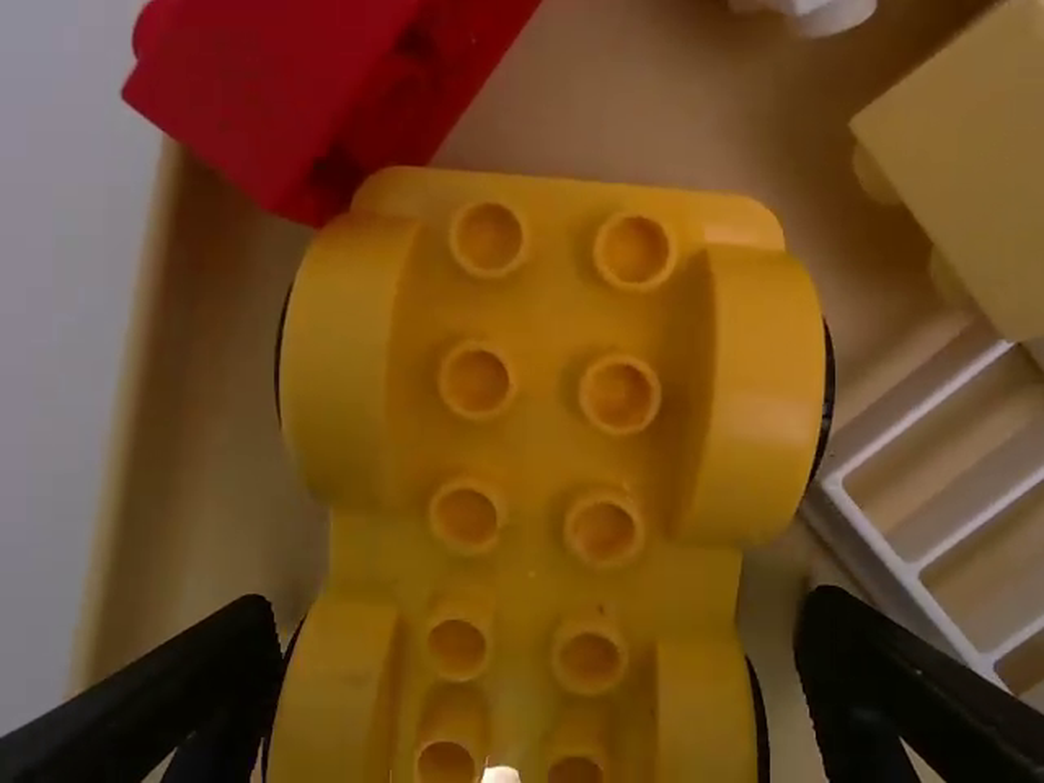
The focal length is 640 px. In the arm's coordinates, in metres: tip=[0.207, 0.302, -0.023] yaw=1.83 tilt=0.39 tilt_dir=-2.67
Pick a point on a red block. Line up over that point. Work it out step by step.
Red block: pixel (302, 97)
Going straight down, the gripper lands at: (539, 628)
Gap right in the picture ≈ -0.021 m
Gap up in the picture ≈ 0.067 m
Picture right, in the arm's axes = (cos(yaw), sin(yaw)) = (cos(1.83), sin(1.83)) = (-0.256, 0.967)
Picture up, in the arm's axes = (-sin(yaw), cos(yaw)) = (-0.967, -0.256)
Move = gap right · picture right + gap up · picture up = -0.021 · (-0.256, 0.967) + 0.067 · (-0.967, -0.256) = (-0.059, -0.037) m
New position = tip + move = (0.207, 0.302) + (-0.059, -0.037) = (0.148, 0.265) m
Length of the move = √((-0.059)² + (-0.037)²) = 0.070 m
Lined up to begin with (within 0.02 m)? 0.070 ≥ 0.02, so no
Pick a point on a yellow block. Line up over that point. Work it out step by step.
Yellow block: pixel (552, 382)
Going straight down, the gripper lands at: (539, 628)
Gap right in the picture ≈ 0.003 m
Gap up in the picture ≈ 0.038 m
Picture right, in the arm's axes = (cos(yaw), sin(yaw)) = (cos(1.83), sin(1.83)) = (-0.256, 0.967)
Picture up, in the arm's axes = (-sin(yaw), cos(yaw)) = (-0.967, -0.256)
Move = gap right · picture right + gap up · picture up = 0.003 · (-0.256, 0.967) + 0.038 · (-0.967, -0.256) = (-0.038, -0.007) m
New position = tip + move = (0.207, 0.302) + (-0.038, -0.007) = (0.169, 0.295) m
Length of the move = √((-0.038)² + (-0.007)²) = 0.039 m
Lined up to begin with (within 0.02 m)? 0.039 ≥ 0.02, so no
